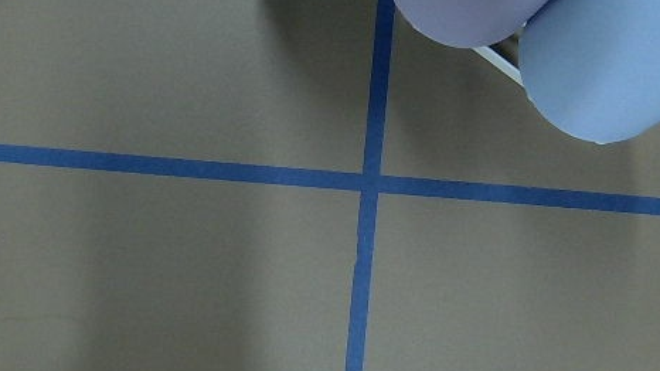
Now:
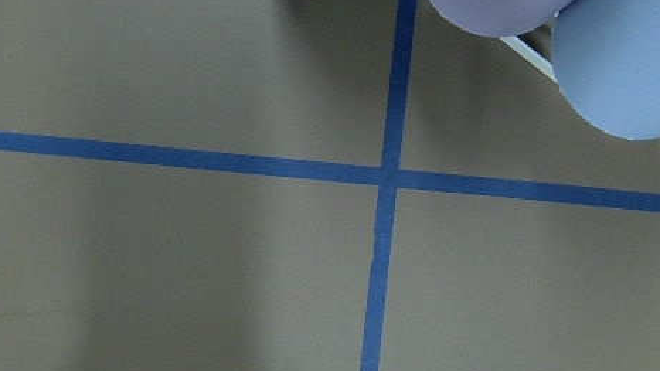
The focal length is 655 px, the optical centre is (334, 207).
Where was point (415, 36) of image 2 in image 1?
[394, 48]
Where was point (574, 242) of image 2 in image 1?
[549, 243]
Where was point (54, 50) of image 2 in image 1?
[49, 65]
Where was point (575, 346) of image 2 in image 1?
[552, 343]
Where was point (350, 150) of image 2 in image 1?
[333, 158]
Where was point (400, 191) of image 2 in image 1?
[381, 196]
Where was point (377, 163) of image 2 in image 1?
[359, 170]
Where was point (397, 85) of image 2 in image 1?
[377, 95]
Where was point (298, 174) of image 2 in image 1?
[283, 181]
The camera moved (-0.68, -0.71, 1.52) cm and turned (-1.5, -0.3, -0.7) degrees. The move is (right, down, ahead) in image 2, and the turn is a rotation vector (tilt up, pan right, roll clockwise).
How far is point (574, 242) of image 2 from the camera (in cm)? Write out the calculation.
In image 1: (549, 243)
Lens distortion: small
Without the rotation = (549, 243) rotated by (1.5, 0.3, 0.7) degrees = (552, 229)
Disparity in x = 552 - 574 = -22 px
Pixels from centre = 552 - 334 = 218 px
Depth = (focal length * move right - pixels from centre * move ahead) / disparity = (655 * (-0.68) - 218 * 1.52) / (-22) = (-445.4 - 331.36) / (-22) = -776.76 / (-22) = 35.3 cm
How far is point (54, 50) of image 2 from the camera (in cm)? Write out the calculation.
In image 1: (49, 65)
Lens distortion: small
Without the rotation = (49, 65) rotated by (1.5, 0.3, 0.7) degrees = (53, 44)
Disparity in y = 44 - 50 = -6 px, too small to triangulate
Depth ≈ 35.3 cm
